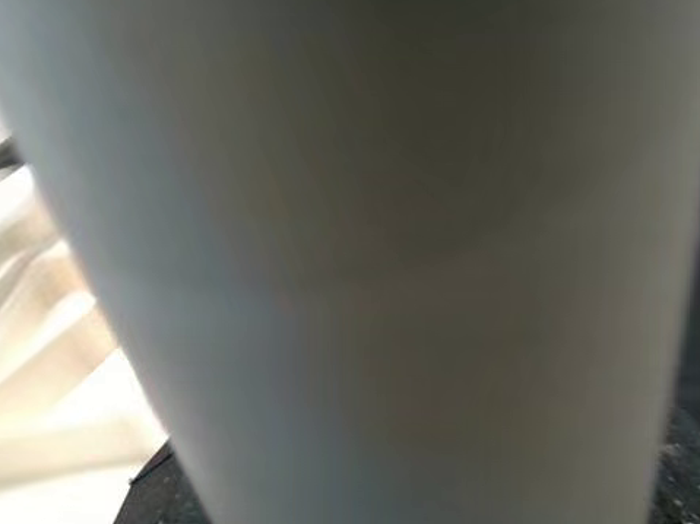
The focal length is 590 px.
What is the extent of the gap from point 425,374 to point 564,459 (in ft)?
0.06

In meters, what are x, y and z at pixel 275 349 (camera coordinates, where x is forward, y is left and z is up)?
(0.050, 0.006, -0.007)

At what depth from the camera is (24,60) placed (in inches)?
1.83

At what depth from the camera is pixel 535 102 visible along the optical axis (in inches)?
1.62

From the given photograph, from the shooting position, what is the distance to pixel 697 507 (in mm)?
60

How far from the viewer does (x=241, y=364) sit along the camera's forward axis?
0.05 metres

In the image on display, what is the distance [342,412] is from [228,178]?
0.02 m

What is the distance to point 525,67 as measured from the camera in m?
0.04

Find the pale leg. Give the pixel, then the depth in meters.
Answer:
[377,263], 0.045 meters

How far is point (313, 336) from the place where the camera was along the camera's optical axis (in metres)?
0.05

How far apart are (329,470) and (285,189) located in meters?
0.03

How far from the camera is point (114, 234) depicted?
51mm

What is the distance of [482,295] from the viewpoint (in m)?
0.05

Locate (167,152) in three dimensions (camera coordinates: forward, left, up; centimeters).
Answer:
(4.5, 1.4, 0.8)
